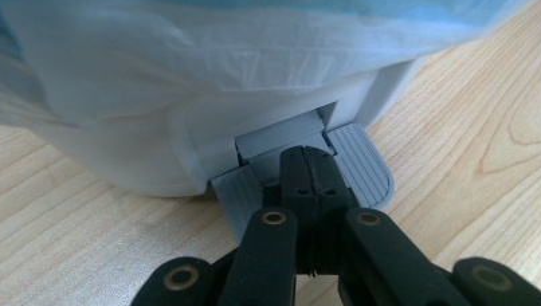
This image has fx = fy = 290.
- range to pixel (36,238) (cm): 11
- range to pixel (67,261) (cm): 11
- pixel (473,231) distance to camera (cm): 12
- pixel (371,102) camera depth (cm): 12
- depth of pixel (325,140) (cm): 12
- pixel (65,183) distance from viewpoint (cm): 12
- direct distance pixel (325,140)–pixel (473,231) (cm): 7
